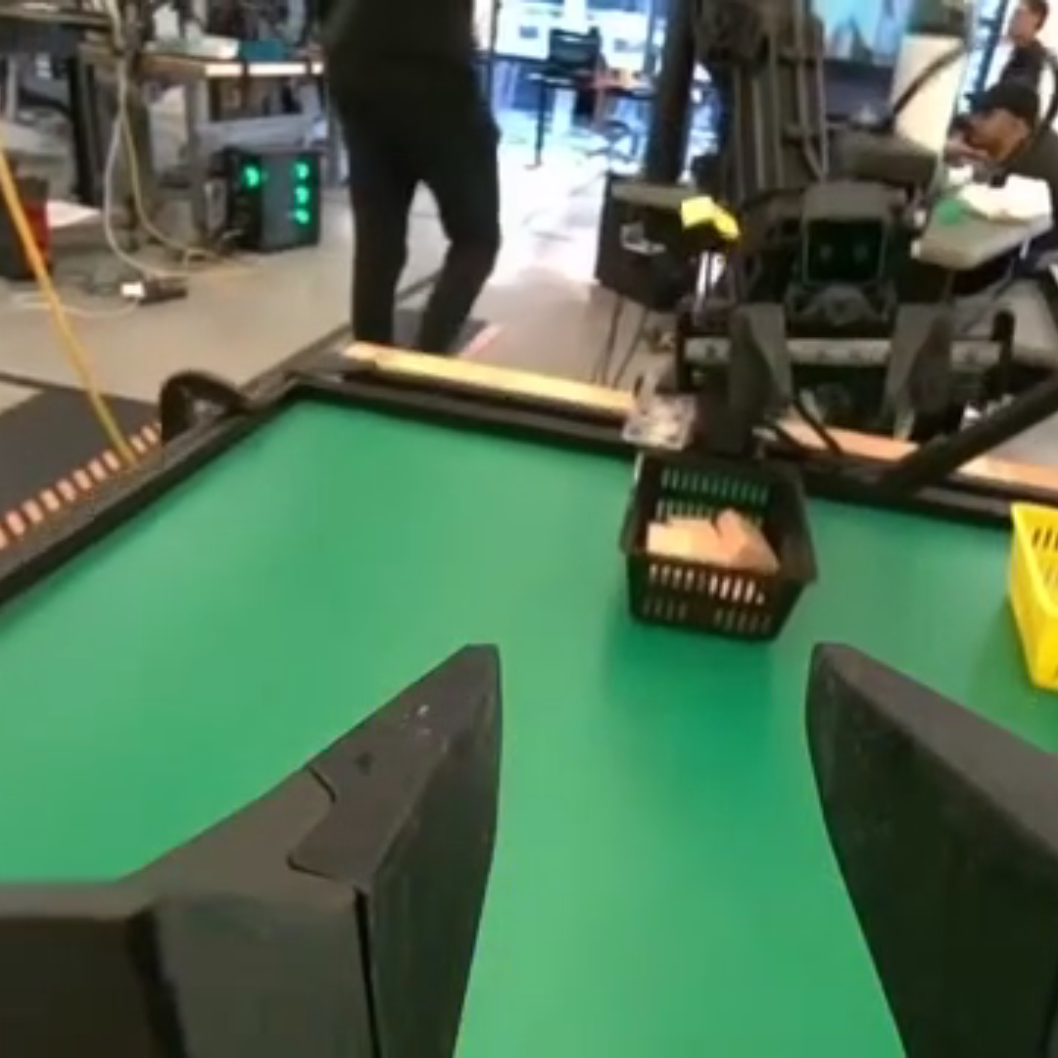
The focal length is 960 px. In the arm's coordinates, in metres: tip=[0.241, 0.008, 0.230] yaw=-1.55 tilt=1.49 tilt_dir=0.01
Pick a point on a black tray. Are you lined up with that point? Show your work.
Black tray: at (718, 592)
Spot straight below the gripper: below the picture
Offset right in the picture: about 0.093 m
Offset up in the picture: about 0.382 m
Picture right, in the arm's axes = (cos(yaw), sin(yaw)) = (cos(-1.55), sin(-1.55)) = (0.021, -1.000)
Picture up, in the arm's axes = (-sin(yaw), cos(yaw)) = (1.000, 0.021)
Move = offset right * picture right + offset up * picture up = 0.093 * (0.021, -1.000) + 0.382 * (1.000, 0.021) = (0.384, -0.085) m
Target = tip + move = (0.241, 0.008) + (0.384, -0.085) = (0.625, -0.077) m
Distance to move = sqrt(0.384^2 + (-0.085)^2) = 0.393 m
Lined up (within 0.02 m)? 0.393 >= 0.02, so no
